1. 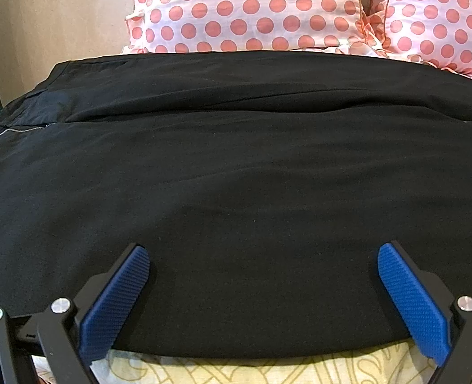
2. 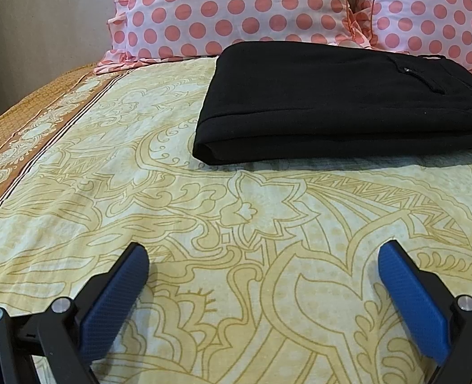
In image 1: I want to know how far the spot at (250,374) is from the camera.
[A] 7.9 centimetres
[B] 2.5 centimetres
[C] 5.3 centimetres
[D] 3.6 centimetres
A
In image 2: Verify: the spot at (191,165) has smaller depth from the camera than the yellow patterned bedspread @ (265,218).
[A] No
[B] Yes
A
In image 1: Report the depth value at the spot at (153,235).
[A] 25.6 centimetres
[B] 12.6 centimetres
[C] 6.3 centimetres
B
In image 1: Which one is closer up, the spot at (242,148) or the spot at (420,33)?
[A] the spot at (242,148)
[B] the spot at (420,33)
A
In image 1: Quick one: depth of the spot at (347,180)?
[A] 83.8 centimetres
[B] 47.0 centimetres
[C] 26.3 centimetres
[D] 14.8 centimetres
D
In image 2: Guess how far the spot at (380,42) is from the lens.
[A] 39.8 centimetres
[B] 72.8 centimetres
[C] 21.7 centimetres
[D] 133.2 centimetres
A
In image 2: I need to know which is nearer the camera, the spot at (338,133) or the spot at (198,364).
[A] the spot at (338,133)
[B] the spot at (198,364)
B
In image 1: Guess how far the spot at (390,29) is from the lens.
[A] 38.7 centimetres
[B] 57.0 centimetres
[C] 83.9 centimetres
A
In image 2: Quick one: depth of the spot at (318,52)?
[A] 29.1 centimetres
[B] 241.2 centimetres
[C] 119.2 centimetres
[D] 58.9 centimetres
A
